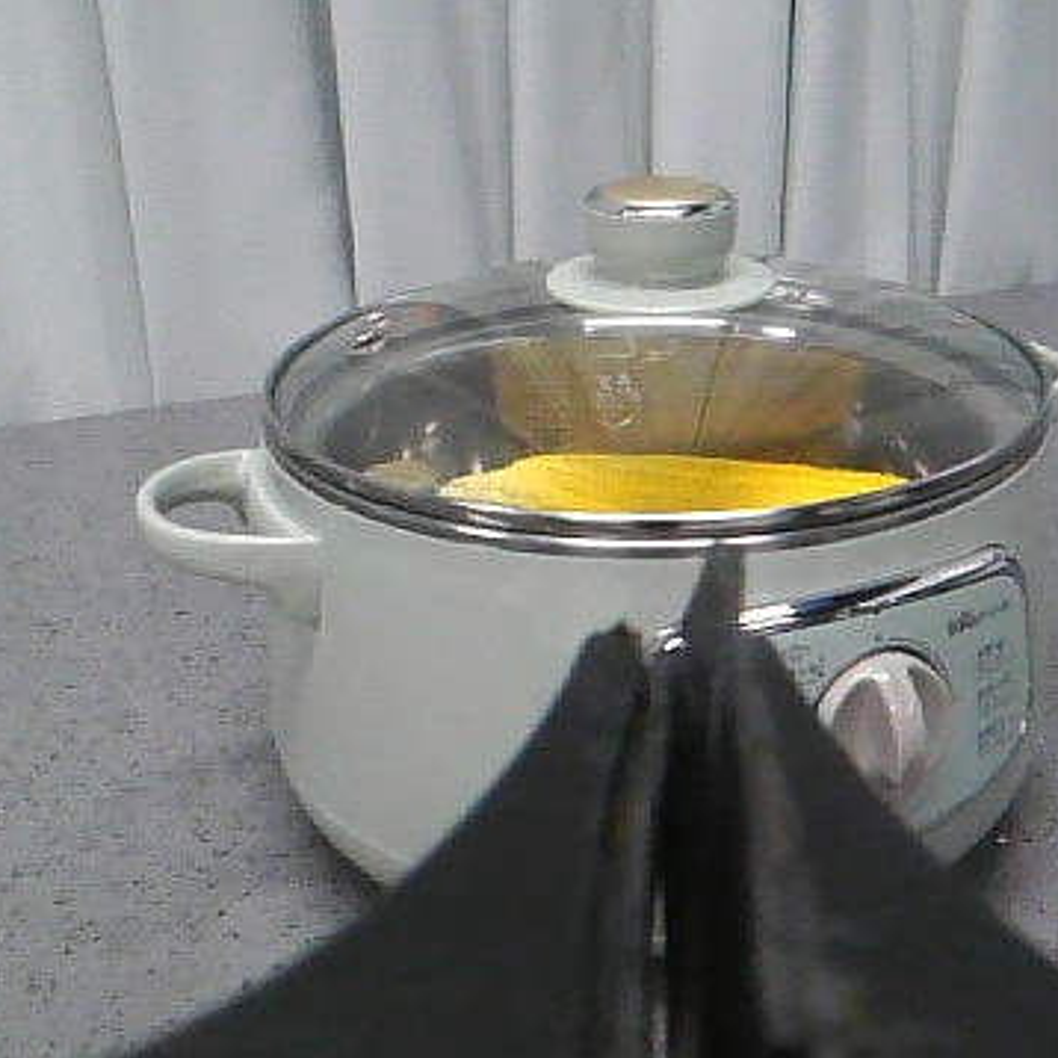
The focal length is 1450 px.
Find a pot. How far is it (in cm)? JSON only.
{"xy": [471, 545], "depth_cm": 35.3}
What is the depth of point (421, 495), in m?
0.360
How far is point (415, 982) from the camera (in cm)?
6.7
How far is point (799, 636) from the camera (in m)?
0.355
